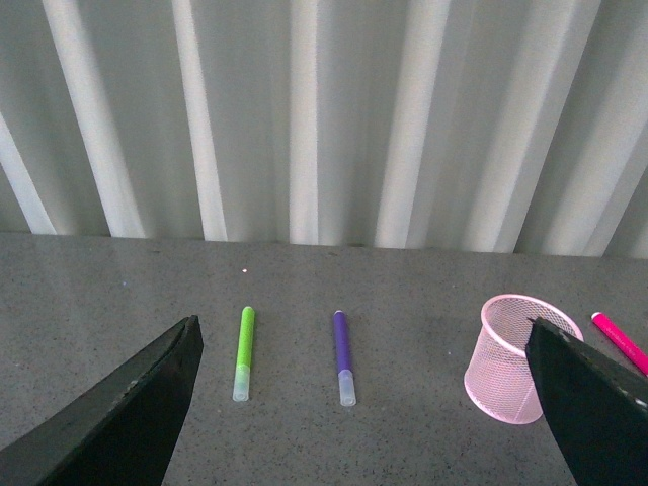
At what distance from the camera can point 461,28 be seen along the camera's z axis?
1.670 feet

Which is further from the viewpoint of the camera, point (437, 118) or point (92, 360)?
point (437, 118)

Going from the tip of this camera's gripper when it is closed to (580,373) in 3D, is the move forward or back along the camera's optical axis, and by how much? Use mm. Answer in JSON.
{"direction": "back", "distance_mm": 21}

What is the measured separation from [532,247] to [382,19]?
1.521ft

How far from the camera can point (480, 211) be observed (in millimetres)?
670

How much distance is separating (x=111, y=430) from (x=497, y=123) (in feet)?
2.116

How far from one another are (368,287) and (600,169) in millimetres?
392

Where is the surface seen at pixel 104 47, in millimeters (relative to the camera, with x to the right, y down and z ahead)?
(-284, -261, 518)

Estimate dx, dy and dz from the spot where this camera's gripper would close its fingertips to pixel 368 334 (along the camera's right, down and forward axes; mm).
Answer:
(46, 85, 398)

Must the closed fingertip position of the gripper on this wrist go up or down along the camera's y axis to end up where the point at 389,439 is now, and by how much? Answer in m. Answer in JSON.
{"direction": "down", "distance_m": 0.159}

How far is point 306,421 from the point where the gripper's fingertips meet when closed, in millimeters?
326

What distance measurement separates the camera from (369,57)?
1.788 ft

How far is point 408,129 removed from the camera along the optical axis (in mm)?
570

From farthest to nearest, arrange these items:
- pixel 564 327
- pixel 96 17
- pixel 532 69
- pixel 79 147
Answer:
pixel 79 147
pixel 532 69
pixel 96 17
pixel 564 327

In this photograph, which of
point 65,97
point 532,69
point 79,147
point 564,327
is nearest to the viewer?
point 564,327

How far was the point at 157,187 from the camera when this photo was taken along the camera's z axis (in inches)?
25.88

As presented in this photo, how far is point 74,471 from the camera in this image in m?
0.057

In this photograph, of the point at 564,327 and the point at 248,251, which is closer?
the point at 564,327

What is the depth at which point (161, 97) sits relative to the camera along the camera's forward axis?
58.4 cm

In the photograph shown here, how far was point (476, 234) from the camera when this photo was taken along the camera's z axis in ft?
2.272

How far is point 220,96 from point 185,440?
1.387 feet

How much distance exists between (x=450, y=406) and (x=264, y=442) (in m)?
0.191

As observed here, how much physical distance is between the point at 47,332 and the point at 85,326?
0.042m

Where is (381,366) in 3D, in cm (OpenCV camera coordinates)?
(6.5, 13.3, 45.7)

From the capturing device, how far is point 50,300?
0.532 metres

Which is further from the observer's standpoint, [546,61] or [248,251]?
[248,251]

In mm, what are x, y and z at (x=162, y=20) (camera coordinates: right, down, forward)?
(-211, -297, 522)
